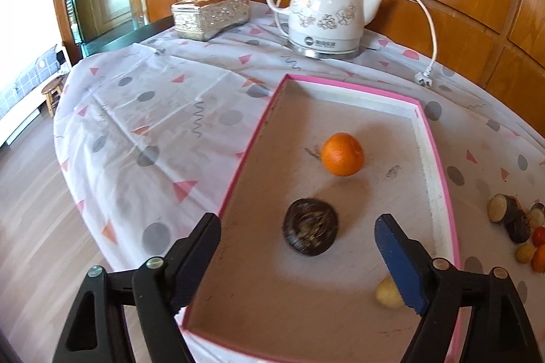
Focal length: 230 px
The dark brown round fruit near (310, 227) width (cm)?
4.0 centimeters
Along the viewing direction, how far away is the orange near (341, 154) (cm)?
19.9 centimeters
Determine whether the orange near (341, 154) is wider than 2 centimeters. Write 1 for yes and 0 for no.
1
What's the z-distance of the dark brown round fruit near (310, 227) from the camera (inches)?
6.3 inches
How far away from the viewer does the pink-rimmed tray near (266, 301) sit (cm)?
14.0 centimeters
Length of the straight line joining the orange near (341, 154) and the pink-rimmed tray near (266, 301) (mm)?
135 millimeters
